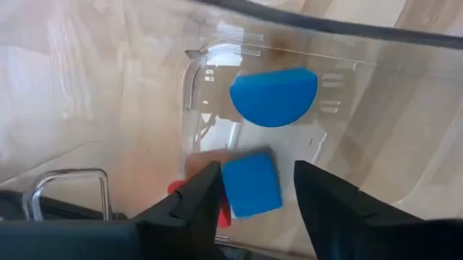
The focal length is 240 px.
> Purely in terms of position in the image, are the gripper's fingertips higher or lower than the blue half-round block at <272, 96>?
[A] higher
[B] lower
B
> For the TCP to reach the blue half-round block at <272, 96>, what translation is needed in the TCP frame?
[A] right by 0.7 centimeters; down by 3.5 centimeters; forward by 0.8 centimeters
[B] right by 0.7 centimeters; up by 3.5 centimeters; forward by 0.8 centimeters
B
